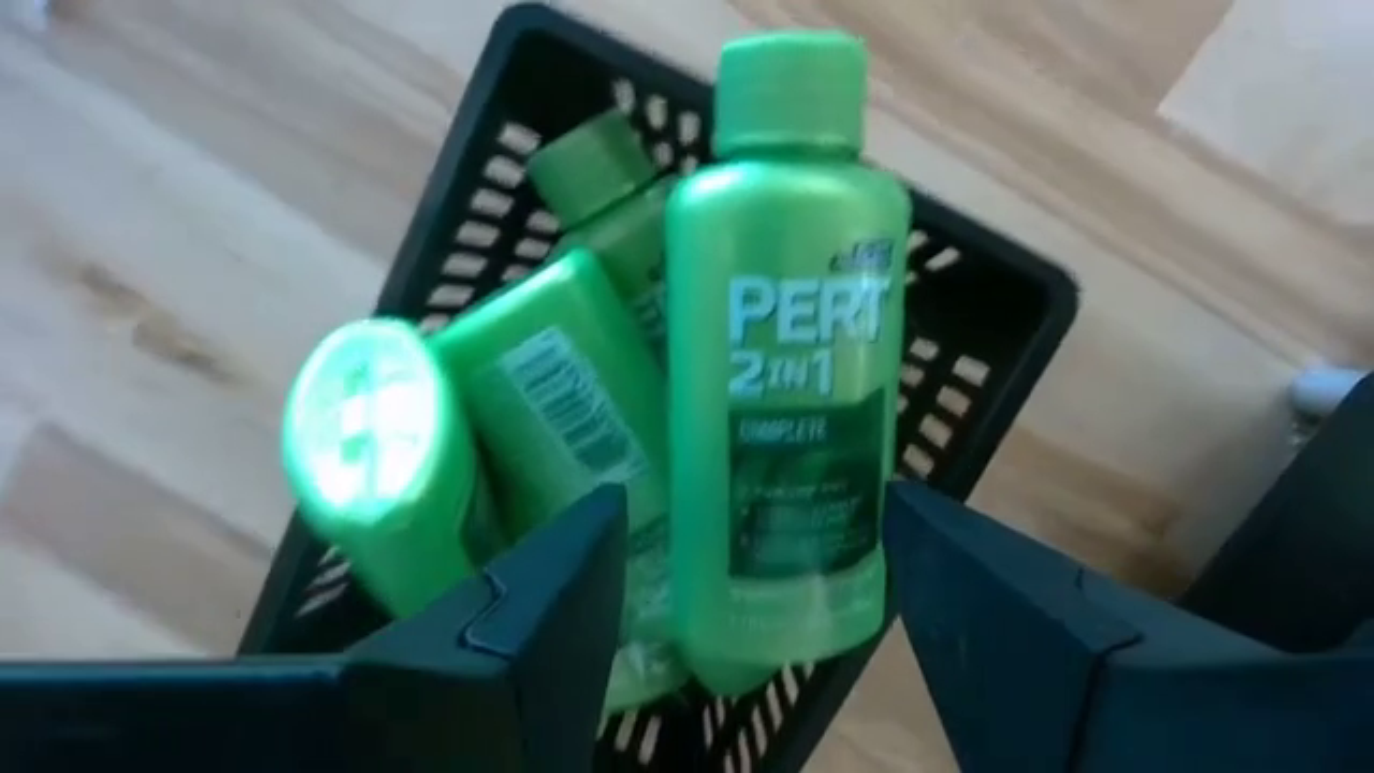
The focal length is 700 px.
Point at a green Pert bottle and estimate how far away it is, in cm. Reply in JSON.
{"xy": [788, 217], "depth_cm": 9.2}
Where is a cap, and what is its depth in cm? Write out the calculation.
Position in the image: (795, 74)
Edge pixels: (715, 94), (865, 87)
Span in pixels = √((865 − 715)² + (94 − 87)²) = 150 px
Physical span ≈ 2.1 cm
Depth = focal length × physical span ÷ span in pixels = 700 × 2.1 ÷ 150 = 9.8 cm
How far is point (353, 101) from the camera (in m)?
0.176
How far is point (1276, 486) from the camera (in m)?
0.157
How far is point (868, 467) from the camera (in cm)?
10.1
